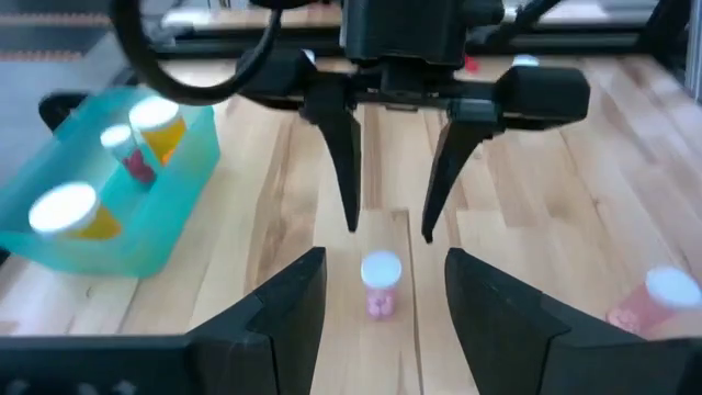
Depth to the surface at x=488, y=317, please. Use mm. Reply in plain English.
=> The surface at x=488, y=317 has a depth from the camera of 77 mm.
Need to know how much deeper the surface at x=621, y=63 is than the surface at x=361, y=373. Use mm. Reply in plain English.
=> Measured from the camera, the surface at x=621, y=63 sits behind the surface at x=361, y=373 by 243 mm.
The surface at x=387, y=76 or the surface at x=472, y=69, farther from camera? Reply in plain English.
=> When the surface at x=387, y=76 and the surface at x=472, y=69 are compared by camera distance, the farther is the surface at x=472, y=69.
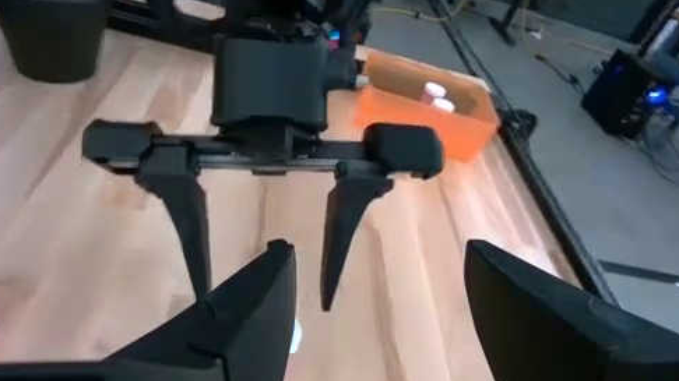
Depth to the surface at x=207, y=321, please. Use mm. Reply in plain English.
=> The surface at x=207, y=321 has a depth from the camera of 68 mm.
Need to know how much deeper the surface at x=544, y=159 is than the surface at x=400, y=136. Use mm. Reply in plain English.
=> Measured from the camera, the surface at x=544, y=159 sits behind the surface at x=400, y=136 by 2360 mm.
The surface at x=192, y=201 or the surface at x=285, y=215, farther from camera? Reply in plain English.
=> When the surface at x=192, y=201 and the surface at x=285, y=215 are compared by camera distance, the farther is the surface at x=285, y=215.
